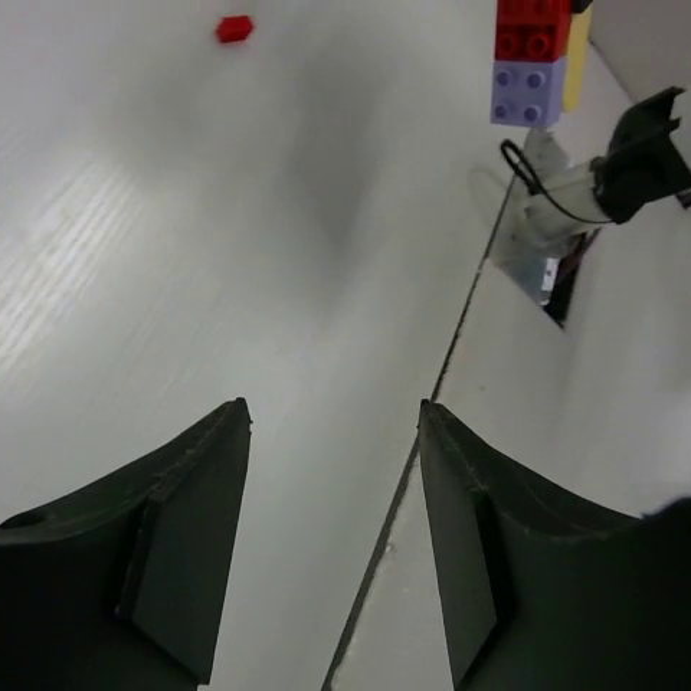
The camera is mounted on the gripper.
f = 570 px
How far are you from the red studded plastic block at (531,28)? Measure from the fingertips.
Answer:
21.4 centimetres
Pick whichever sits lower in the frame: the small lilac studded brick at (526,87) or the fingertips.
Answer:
The fingertips
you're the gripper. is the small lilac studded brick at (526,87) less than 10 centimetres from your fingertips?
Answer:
No
